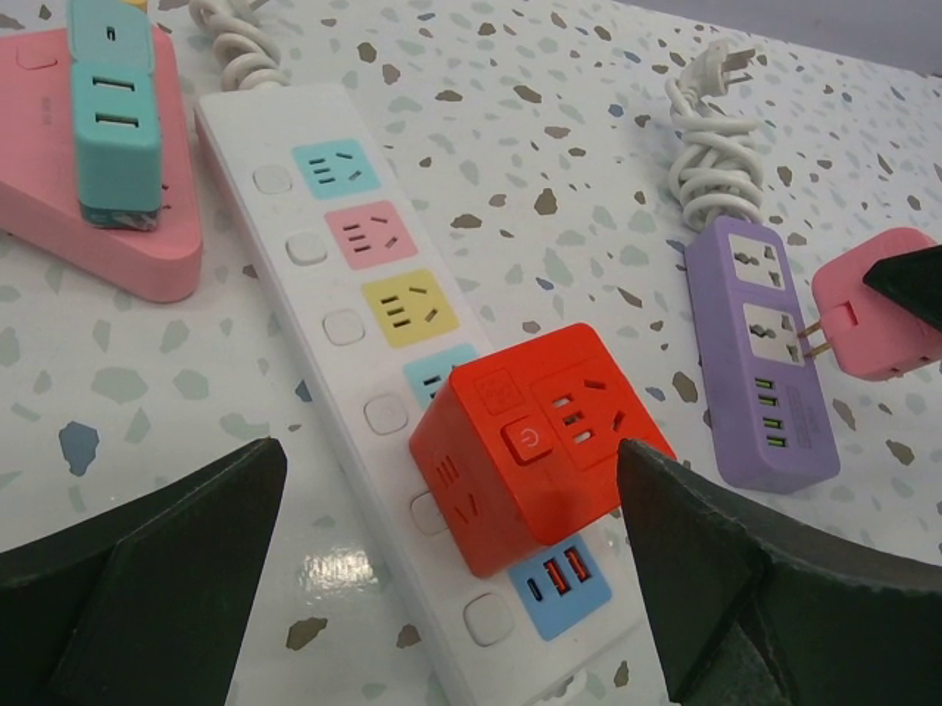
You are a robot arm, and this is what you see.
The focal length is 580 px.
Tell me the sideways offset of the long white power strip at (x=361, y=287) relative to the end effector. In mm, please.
left: 43
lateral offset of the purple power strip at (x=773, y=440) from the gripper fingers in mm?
right: 152
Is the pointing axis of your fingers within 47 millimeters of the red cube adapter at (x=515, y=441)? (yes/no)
Yes
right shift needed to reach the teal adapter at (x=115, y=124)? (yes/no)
No
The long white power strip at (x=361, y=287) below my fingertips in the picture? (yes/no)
No
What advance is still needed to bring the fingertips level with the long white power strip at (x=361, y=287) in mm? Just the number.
108
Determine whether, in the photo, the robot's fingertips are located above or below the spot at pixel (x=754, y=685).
Above
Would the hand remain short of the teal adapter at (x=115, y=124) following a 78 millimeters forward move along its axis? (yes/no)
Yes
